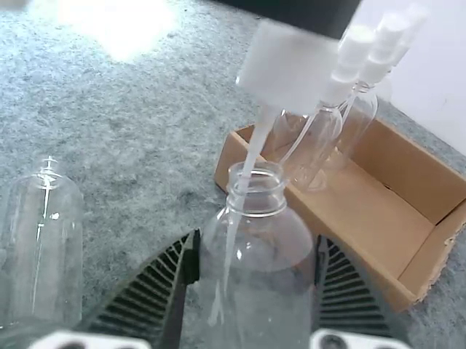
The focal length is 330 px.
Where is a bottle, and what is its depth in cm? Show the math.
Location: (263, 309)
Endpoints: (200, 255), (314, 255)
Apparent size = 314 - 200 = 114 px
Real size ≈ 4.3 cm
Depth = focal length · real size / apparent size = 330 · 4.3 / 114 = 12.4 cm
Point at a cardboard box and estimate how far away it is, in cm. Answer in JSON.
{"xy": [394, 206], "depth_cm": 31.4}
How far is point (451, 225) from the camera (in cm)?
26.3
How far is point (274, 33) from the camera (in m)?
0.089
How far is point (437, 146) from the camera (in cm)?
42.6
